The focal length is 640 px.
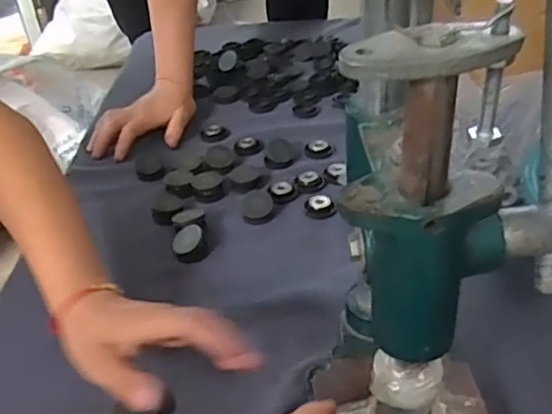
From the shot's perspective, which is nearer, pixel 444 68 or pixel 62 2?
pixel 444 68

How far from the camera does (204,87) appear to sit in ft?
3.099

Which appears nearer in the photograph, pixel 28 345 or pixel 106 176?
pixel 28 345

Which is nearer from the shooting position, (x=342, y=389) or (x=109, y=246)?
(x=342, y=389)

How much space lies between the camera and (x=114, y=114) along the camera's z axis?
0.818 m

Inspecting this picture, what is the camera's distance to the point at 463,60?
0.247 m

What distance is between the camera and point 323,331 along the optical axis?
0.522 m

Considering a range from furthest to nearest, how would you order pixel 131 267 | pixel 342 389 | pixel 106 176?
pixel 106 176, pixel 131 267, pixel 342 389

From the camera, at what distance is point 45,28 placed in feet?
8.495

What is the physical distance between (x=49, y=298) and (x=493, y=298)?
14.02 inches

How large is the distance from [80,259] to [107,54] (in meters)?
2.047

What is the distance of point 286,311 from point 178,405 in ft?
0.424

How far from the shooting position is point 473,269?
323 mm

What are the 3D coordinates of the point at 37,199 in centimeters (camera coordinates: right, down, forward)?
(-19.9, -0.6, 52.3)

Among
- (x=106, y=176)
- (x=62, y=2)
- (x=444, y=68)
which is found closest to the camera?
(x=444, y=68)

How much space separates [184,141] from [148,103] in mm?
72

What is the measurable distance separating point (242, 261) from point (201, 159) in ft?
0.550

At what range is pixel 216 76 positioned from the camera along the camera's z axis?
962mm

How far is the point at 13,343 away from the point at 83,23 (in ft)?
6.961

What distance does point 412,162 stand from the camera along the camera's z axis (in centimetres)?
28.5

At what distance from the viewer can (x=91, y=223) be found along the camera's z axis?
0.681m

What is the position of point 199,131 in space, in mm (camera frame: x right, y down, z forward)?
(-99, -98, 821)

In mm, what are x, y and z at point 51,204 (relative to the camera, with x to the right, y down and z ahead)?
(-189, -2, 530)
